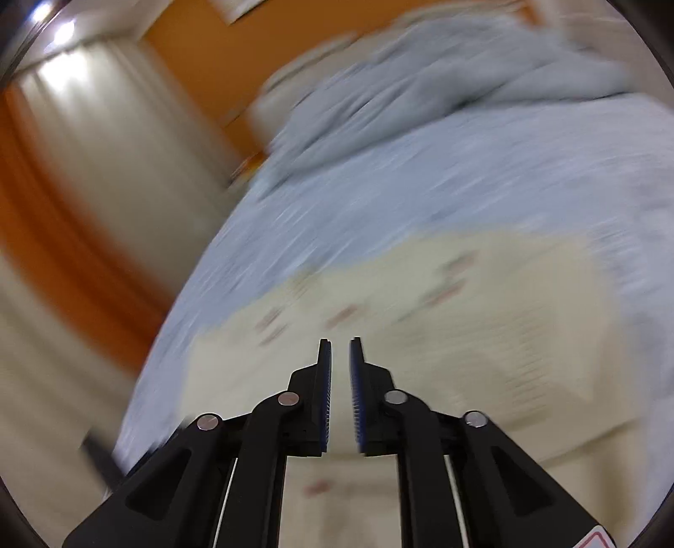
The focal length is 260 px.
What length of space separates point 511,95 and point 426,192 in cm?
49.8

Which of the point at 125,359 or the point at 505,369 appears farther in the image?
the point at 125,359

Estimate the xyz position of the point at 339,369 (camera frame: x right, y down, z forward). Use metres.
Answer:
(0.001, 0.081, 0.240)

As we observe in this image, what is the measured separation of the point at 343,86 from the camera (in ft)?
2.774

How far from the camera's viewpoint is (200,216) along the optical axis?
4.762ft

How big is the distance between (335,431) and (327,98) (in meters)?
1.079

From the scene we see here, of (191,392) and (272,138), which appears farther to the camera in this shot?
(272,138)

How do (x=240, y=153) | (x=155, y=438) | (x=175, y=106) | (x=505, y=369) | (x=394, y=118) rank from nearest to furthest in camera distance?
(x=505, y=369) → (x=155, y=438) → (x=394, y=118) → (x=175, y=106) → (x=240, y=153)

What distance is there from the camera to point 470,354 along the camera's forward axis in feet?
0.609

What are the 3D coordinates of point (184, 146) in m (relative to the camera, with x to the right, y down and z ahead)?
(-1.059, -0.950, 1.386)

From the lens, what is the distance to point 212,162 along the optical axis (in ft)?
5.320

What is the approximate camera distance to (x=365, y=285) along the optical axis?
0.303 meters

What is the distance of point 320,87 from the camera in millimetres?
963

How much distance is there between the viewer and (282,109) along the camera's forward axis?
1280 mm

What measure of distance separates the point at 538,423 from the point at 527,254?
0.529ft

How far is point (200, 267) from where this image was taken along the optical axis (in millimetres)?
691

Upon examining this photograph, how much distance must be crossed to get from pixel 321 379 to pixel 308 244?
0.357 m

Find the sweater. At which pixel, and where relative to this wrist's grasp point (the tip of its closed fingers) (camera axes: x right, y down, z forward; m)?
(484, 304), offset (0.130, -0.018, 0.078)
